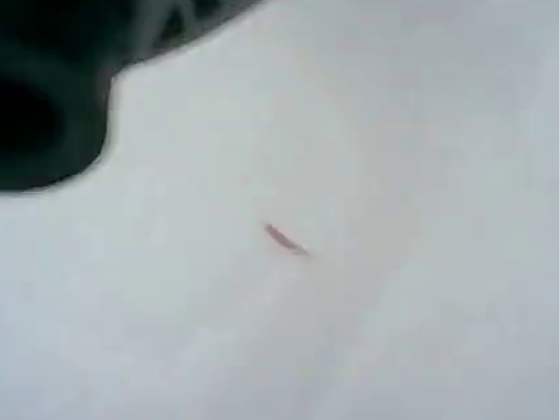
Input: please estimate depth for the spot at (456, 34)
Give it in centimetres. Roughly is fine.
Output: Looks like 19 centimetres.
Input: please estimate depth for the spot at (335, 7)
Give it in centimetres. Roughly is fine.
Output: Looks like 18 centimetres.
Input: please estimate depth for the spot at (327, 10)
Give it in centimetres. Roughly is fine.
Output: Looks like 18 centimetres.
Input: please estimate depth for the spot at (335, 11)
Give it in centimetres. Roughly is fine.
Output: Looks like 18 centimetres.
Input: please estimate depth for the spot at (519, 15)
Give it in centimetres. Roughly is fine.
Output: Looks like 18 centimetres.
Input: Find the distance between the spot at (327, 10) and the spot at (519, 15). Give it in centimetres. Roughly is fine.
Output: It comes to 6 centimetres.
